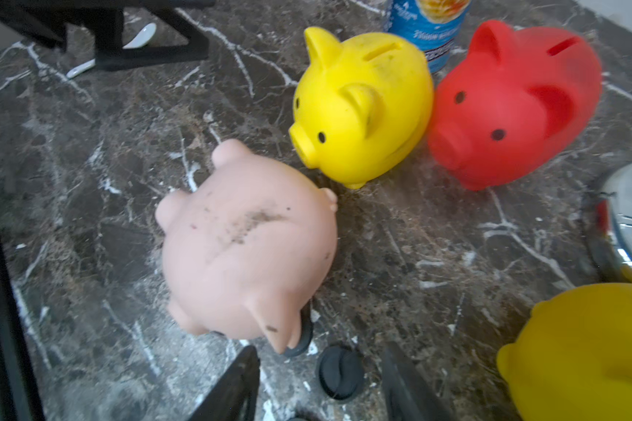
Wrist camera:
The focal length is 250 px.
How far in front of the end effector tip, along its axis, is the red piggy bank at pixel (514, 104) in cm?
11.1

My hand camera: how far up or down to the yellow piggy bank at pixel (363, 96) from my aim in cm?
up by 8.3

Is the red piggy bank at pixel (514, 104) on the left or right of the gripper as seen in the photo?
right

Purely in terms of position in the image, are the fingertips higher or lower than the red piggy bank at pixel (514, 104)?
lower

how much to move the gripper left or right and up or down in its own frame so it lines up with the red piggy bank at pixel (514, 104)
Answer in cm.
right by 12.5, up by 7.8

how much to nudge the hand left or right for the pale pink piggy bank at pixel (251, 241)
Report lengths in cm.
left by 3.8

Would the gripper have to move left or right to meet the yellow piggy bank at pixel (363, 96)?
right

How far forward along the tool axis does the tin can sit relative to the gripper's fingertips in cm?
23.2

